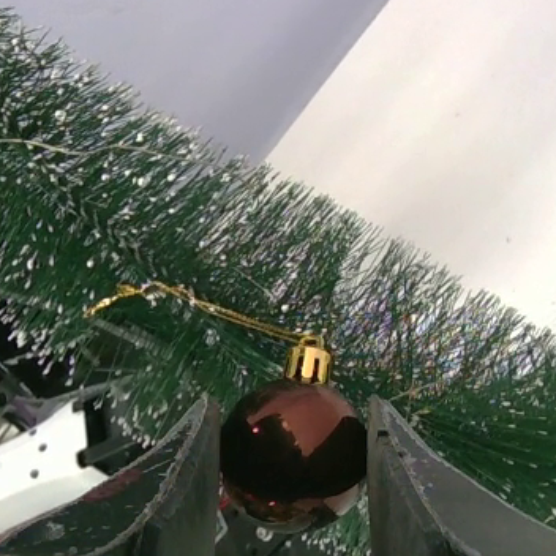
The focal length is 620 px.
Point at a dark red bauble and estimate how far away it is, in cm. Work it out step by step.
Position in the image: (291, 438)
Edge pixels: (289, 531), (297, 383)
Apparent size = sqrt((297 - 289)^2 + (531 - 383)^2) = 148 px
Real size ≈ 3.4 cm
Depth = focal length * real size / apparent size = 620 * 3.4 / 148 = 14.2 cm
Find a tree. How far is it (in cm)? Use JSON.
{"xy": [70, 193], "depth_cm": 16.5}
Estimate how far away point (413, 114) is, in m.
0.544
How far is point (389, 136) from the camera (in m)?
0.555
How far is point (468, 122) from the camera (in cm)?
50.3
